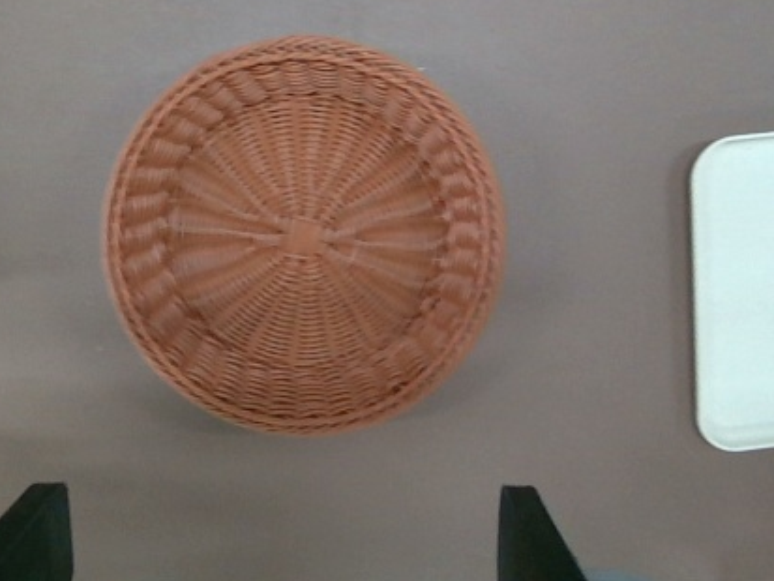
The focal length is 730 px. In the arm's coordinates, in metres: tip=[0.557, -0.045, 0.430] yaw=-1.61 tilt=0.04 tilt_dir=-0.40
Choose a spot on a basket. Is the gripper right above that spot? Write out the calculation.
Basket: at (304, 235)
Spot straight below the gripper: (318, 262)
Gap right in the image ≈ -0.010 m
Gap up in the image ≈ 0.023 m
Image right, in the arm's axes = (cos(yaw), sin(yaw)) = (cos(-1.61), sin(-1.61)) = (-0.039, -0.999)
Image up, in the arm's axes = (-sin(yaw), cos(yaw)) = (0.999, -0.039)
Move = gap right * image right + gap up * image up = -0.010 * (-0.039, -0.999) + 0.023 * (0.999, -0.039) = (0.023, 0.009) m
Target = tip + move = (0.557, -0.045) + (0.023, 0.009) = (0.580, -0.036) m
Distance to move = sqrt(0.023^2 + 0.009^2) = 0.025 m
Lined up (within 0.02 m)? 0.025 >= 0.02, so no
